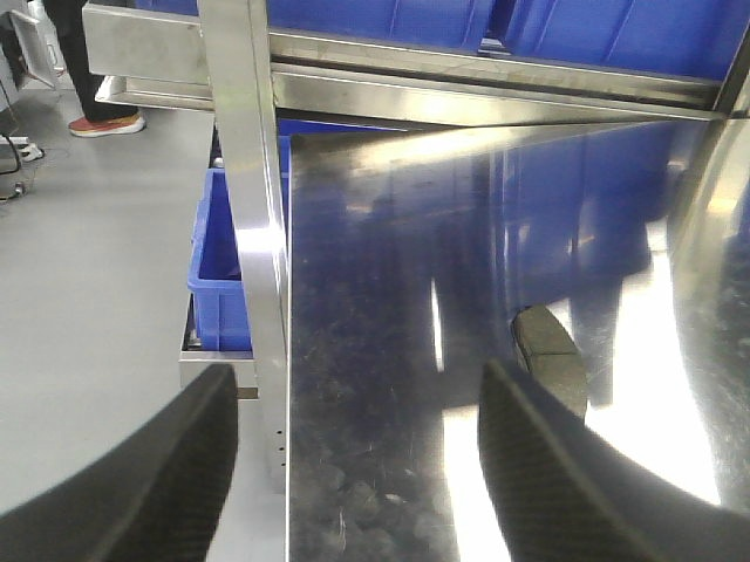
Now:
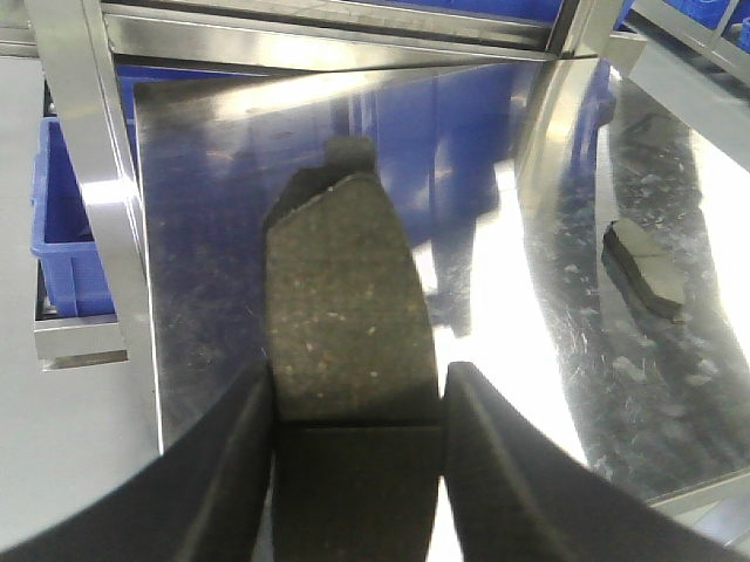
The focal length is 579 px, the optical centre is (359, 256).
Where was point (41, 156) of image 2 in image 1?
[204, 201]
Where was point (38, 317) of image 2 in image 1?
[184, 348]
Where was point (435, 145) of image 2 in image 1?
[581, 201]
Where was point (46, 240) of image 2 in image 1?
[200, 276]
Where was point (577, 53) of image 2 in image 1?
[748, 113]
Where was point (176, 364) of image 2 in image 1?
[307, 395]
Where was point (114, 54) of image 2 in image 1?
[276, 108]
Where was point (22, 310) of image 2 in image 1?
[172, 341]
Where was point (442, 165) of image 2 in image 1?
[587, 222]
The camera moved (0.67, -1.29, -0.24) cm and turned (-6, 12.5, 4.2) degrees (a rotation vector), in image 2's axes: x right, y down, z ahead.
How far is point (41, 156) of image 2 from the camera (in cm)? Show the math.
In image 1: (204, 201)
Lens distortion: small
Without the rotation = (204, 201) rotated by (6, -12.5, -4.2) degrees = (47, 149)
Parallax in y = 149 − 156 = -7 px, too small to triangulate
Depth by eye ≈ 98.8 cm
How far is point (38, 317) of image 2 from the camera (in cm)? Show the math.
In image 1: (184, 348)
Lens distortion: small
Without the rotation = (184, 348) rotated by (6, -12.5, -4.2) degrees = (43, 311)
Parallax in y = 311 − 317 = -6 px, too small to triangulate
Depth by eye ≈ 101.9 cm
